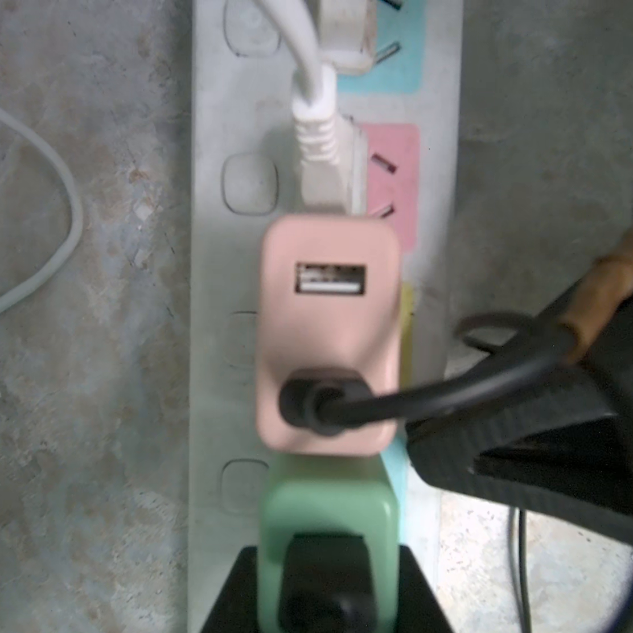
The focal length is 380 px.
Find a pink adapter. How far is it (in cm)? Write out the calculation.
Location: (329, 268)
Edges: (257, 332), (400, 338)
Apparent size = √((400 − 257)² + (338 − 332)²) = 143 px
Real size ≈ 2.6 cm
Depth = focal length × real size ÷ apparent size = 380 × 2.6 ÷ 143 = 6.9 cm
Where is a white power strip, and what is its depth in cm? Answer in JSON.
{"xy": [242, 164], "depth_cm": 11.5}
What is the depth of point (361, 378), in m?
0.067
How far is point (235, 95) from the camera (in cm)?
11.4
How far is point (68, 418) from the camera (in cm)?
14.5
